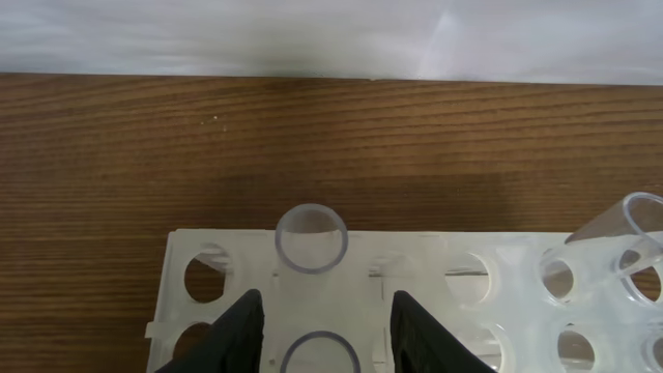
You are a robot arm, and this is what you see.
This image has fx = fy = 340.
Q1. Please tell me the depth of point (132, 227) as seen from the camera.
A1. Point (132, 227) sits 20.9 cm from the camera.

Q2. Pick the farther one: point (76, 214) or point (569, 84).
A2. Checking point (76, 214) against point (569, 84), the farther from the camera turns out to be point (569, 84).

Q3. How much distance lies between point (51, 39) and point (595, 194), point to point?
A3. Point (51, 39) and point (595, 194) sit about 38.4 cm from each other.

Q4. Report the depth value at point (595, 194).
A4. Point (595, 194) has a depth from the camera of 23.2 cm.

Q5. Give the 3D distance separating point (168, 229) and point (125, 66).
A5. The Euclidean distance from point (168, 229) to point (125, 66) measures 12.9 cm.

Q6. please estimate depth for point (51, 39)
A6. Seen from the camera, point (51, 39) lies at a depth of 22.1 cm.

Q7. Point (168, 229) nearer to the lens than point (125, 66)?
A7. Yes

